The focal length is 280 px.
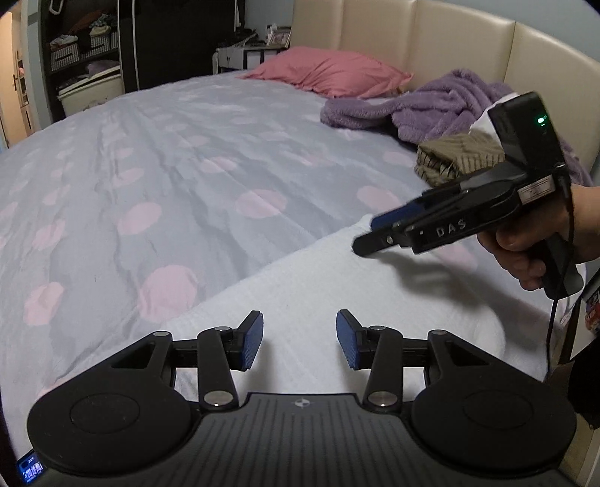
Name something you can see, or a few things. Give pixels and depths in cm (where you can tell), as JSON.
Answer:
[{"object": "bed", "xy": [168, 180], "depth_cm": 41.2}, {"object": "pink pillow", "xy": [330, 73], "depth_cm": 92.6}, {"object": "folded white garment", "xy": [337, 284]}, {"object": "purple fleecy blanket", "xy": [431, 105], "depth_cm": 56.9}, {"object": "crumpled olive striped garment", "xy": [453, 157], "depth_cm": 42.5}]

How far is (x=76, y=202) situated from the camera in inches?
14.27

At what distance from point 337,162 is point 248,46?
5.609 ft

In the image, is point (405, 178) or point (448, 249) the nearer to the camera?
point (448, 249)

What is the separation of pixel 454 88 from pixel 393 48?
0.693m

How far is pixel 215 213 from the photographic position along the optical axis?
0.355m

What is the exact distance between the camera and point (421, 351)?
0.081 meters

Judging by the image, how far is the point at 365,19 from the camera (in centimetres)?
104.1

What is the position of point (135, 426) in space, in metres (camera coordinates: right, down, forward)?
(-0.033, 0.035, 0.040)

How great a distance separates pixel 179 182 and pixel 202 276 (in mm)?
212

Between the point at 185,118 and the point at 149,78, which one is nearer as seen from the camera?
the point at 185,118

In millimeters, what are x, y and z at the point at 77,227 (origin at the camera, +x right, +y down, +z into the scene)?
(-335, -33, 316)

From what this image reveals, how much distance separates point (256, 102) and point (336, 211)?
24.76 inches

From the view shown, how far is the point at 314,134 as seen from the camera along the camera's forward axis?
1.946 ft

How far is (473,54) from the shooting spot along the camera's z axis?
2.463 ft

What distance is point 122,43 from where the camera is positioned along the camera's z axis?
146.1cm

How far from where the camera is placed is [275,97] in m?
0.855
